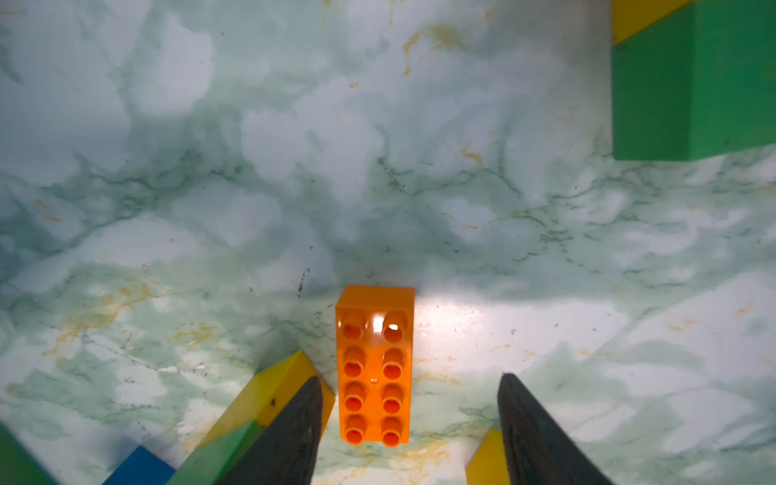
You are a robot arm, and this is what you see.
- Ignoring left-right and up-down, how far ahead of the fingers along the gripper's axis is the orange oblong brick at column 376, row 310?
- 2.0 centimeters
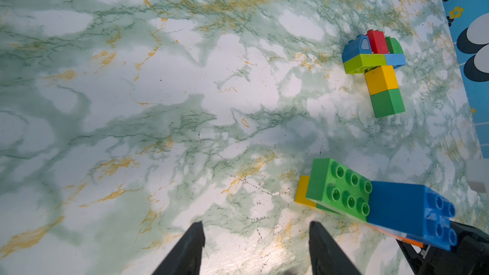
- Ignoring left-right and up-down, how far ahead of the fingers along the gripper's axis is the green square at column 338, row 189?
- 4.5 centimeters
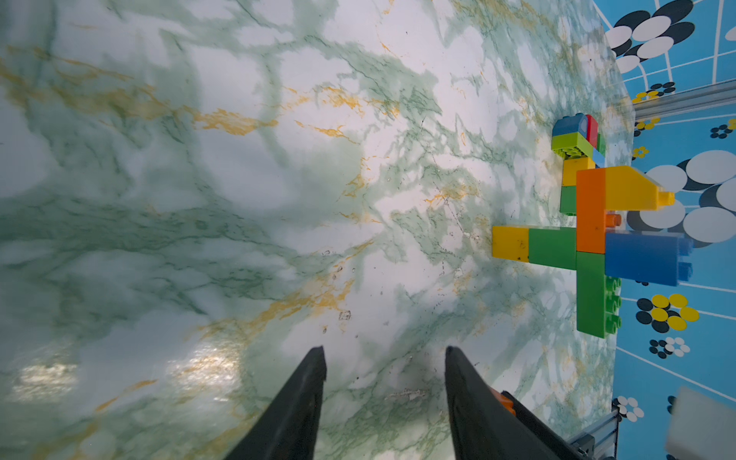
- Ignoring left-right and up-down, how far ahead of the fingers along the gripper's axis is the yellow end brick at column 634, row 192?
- 11.7 centimeters
